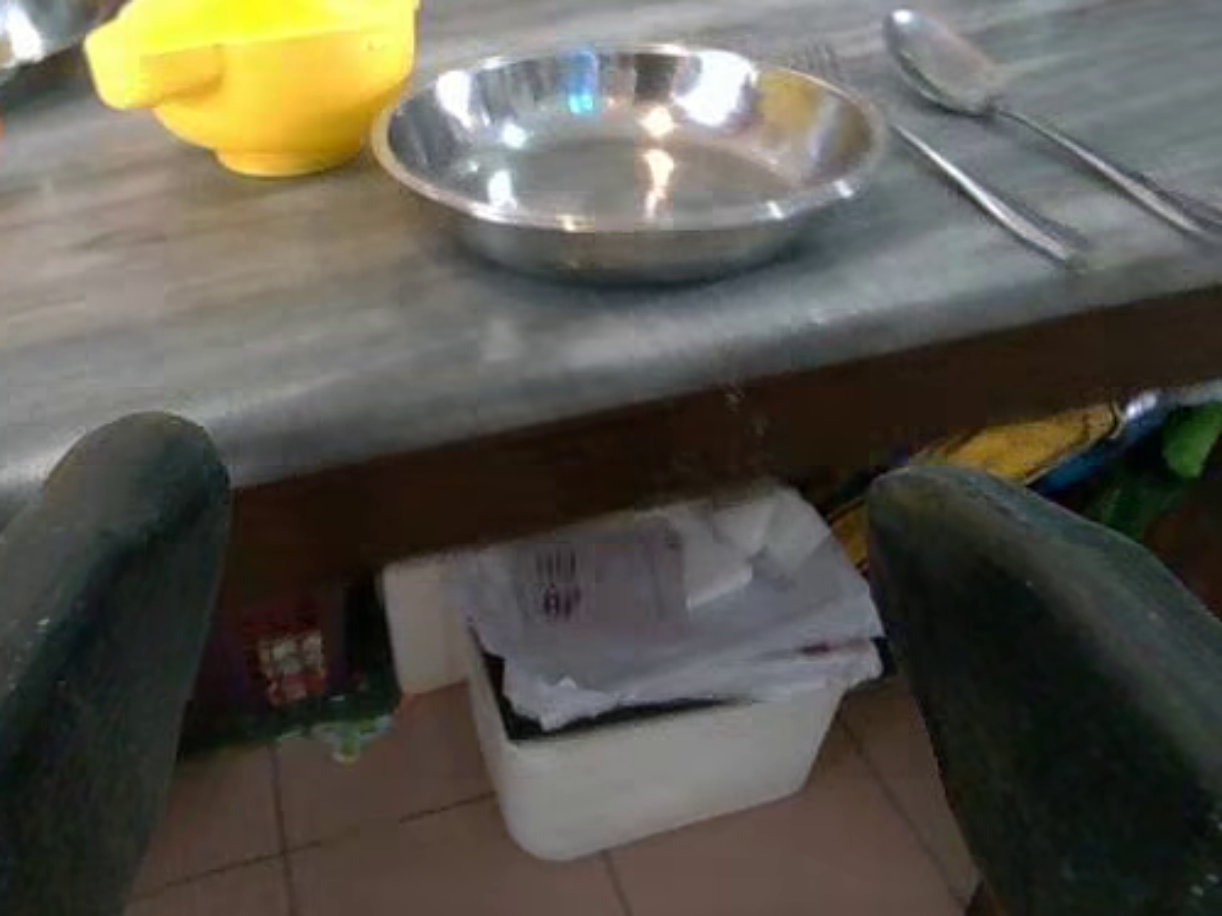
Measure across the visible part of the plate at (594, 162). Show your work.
True size ≈ 14.8 cm
Opposite edges: (380, 162), (877, 162)
Apparent size = 877 - 380 = 497 px
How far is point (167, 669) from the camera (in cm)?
8.3
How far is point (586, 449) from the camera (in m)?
0.270
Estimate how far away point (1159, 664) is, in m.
0.065
